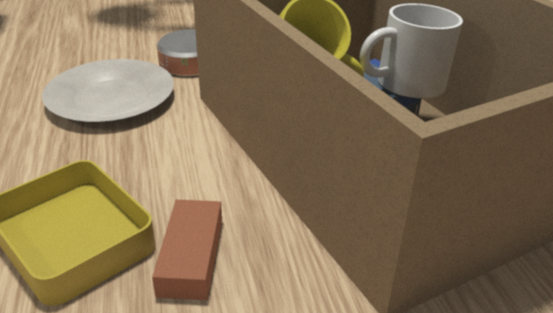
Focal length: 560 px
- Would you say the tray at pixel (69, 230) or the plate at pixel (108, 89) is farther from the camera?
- The plate
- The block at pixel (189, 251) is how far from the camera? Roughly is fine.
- 45 cm
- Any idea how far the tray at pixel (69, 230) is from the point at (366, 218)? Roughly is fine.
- 27 cm
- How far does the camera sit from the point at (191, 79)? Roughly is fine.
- 74 cm
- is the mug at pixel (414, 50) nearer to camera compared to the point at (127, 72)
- Yes
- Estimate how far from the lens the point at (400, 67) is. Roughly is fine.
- 57 cm
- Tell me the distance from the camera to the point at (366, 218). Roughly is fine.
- 41 cm
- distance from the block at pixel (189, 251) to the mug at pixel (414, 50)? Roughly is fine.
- 29 cm
